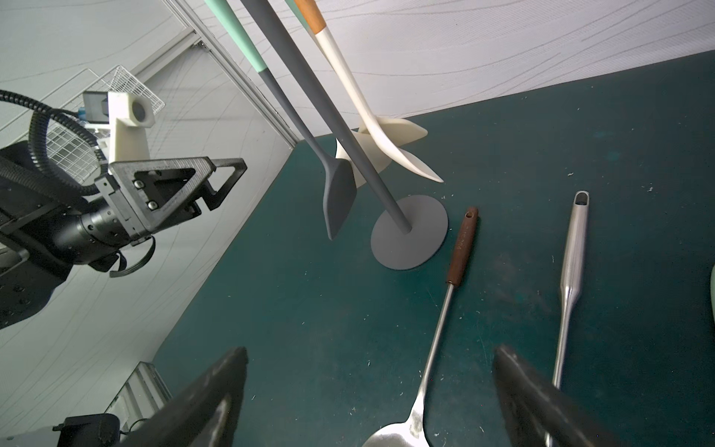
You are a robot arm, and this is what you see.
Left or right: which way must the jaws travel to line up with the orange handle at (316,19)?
From what I can see, left.

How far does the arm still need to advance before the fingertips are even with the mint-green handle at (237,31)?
About 19.4 cm along the axis.

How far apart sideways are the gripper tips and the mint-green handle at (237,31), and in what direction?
It's 11.3 cm to the left.

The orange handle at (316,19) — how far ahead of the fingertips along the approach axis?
21.6 cm.

